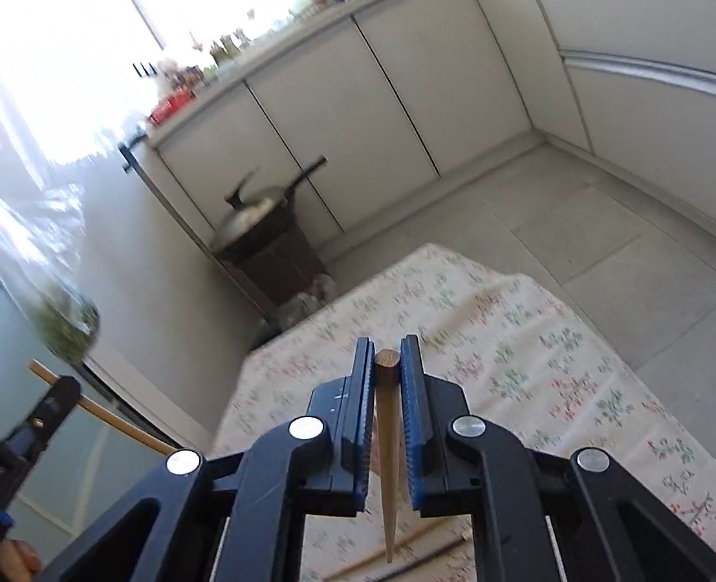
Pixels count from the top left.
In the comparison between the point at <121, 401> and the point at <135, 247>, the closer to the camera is the point at <121, 401>.
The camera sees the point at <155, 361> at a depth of 84 cm.
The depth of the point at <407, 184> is 138 cm.
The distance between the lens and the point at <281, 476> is 7 cm.
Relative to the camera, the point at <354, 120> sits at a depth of 123 cm.
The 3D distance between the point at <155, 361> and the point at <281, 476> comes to 91 cm.
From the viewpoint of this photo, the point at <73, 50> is 88 cm away.
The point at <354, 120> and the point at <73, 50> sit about 104 cm from each other.
